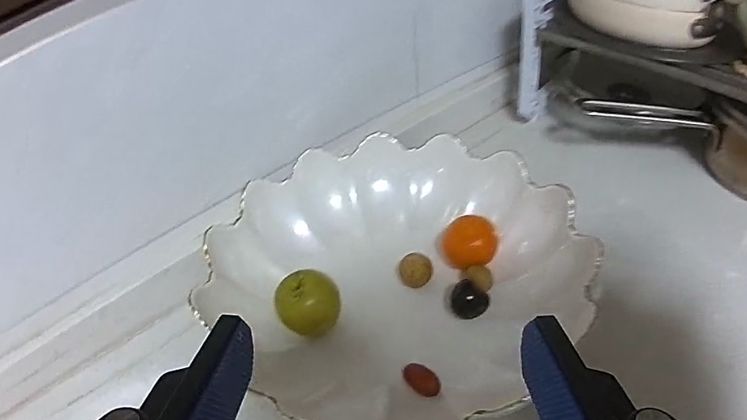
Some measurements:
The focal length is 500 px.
Question: So if the green fruit at (x=308, y=304) were to go to where the white scalloped bowl at (x=344, y=216) is, what's that move in the camera's left/right, up/down and forward/back?
Answer: 0.7 inches to the right / 2.2 inches up / 4.1 inches forward

Question: Does the green fruit at (x=308, y=304) come in wider than 3 inches?
Answer: no

